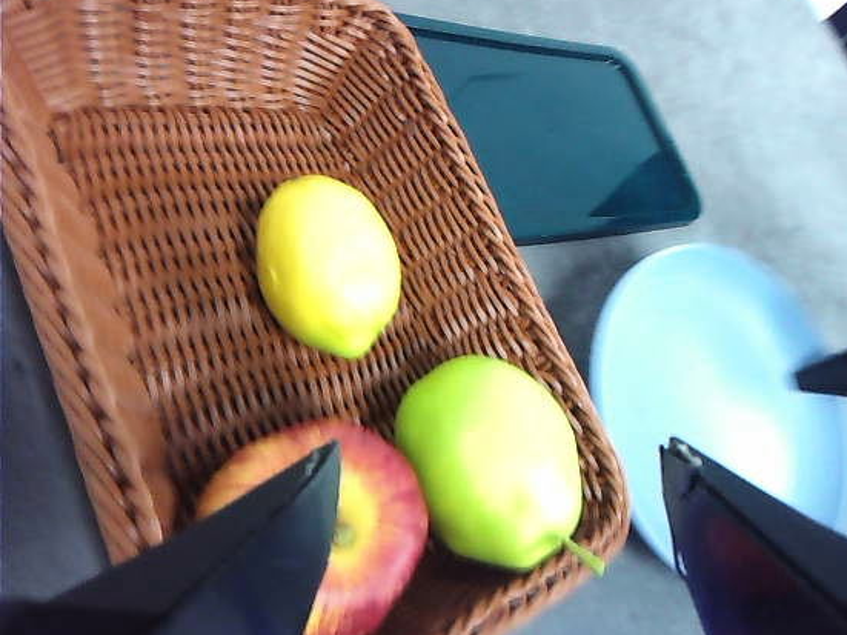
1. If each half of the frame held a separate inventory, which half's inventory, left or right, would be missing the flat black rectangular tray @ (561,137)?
left
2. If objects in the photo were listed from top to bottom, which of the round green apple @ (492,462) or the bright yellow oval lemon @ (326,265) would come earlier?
the bright yellow oval lemon
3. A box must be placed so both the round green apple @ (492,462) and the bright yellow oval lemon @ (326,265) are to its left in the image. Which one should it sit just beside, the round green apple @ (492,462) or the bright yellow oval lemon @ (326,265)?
the round green apple
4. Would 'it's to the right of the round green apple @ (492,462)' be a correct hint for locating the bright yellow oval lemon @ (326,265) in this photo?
no
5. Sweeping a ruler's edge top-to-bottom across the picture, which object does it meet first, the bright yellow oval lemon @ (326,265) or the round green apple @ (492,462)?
the bright yellow oval lemon
